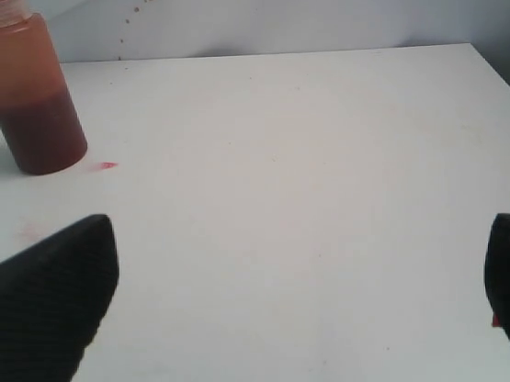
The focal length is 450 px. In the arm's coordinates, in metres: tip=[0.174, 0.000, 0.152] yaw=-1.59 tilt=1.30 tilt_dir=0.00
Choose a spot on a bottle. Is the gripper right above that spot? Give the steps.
Bottle: at (37, 97)
Where the gripper would land: below the picture
Gap right in the picture: about -0.244 m
Gap up in the picture: about 0.295 m
Picture right, in the arm's axes = (cos(yaw), sin(yaw)) = (cos(-1.59), sin(-1.59)) = (-0.019, -1.000)
Picture up, in the arm's axes = (-sin(yaw), cos(yaw)) = (1.000, -0.019)
Move = gap right * picture right + gap up * picture up = -0.244 * (-0.019, -1.000) + 0.295 * (1.000, -0.019) = (0.300, 0.238) m
Target = tip + move = (0.174, 0.000) + (0.300, 0.238) = (0.474, 0.238) m
Distance to move = sqrt(0.300^2 + 0.238^2) = 0.383 m
Lined up (within 0.02 m)? 0.383 >= 0.02, so no
